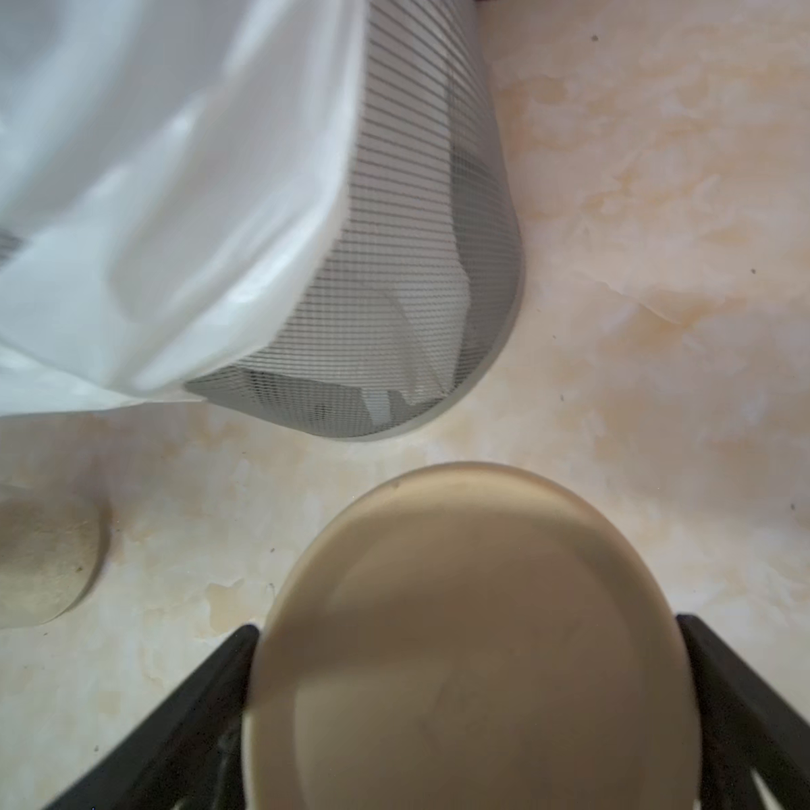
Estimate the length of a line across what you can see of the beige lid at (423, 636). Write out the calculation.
Real span ≈ 7.6 cm
Edge pixels: (262, 636), (680, 636)
Span in the image = 680 - 262 = 418 px
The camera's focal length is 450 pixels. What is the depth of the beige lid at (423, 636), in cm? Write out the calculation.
Depth = focal length · real span / span in the image = 450 · 7.6 / 418 = 8.2 cm
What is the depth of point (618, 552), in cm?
8.4
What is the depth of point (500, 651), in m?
0.081
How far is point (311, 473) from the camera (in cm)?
30.4
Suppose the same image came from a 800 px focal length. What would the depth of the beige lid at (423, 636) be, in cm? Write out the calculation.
Depth = focal length · real span / span in the image = 800 · 7.6 / 418 = 14.5 cm
